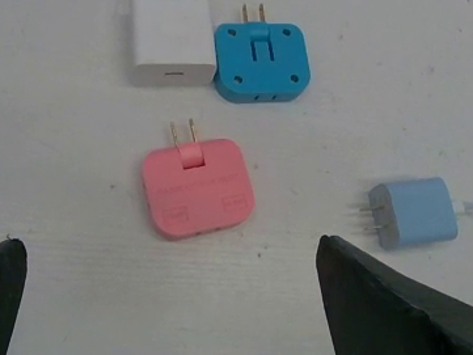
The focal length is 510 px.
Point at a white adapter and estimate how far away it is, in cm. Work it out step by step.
Location: (172, 37)
Endpoints: (131, 36), (212, 36)
Apparent size = 212 - 131 = 81 px
Physical size: about 5.2 cm
Distance from the camera = focal length * physical size / apparent size = 510 * 5.2 / 81 = 32.7 cm
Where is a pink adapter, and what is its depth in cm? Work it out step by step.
Location: (195, 187)
Endpoints: (143, 189), (245, 164)
Apparent size = sqrt((245 - 143)^2 + (189 - 164)^2) = 105 px
Physical size: about 6.6 cm
Distance from the camera = focal length * physical size / apparent size = 510 * 6.6 / 105 = 32.1 cm
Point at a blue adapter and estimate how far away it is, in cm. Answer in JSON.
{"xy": [261, 62], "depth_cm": 34.8}
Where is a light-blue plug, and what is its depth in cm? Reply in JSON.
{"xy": [414, 214], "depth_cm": 32.1}
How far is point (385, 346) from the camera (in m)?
0.10
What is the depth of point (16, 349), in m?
0.28
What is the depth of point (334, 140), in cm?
35.6
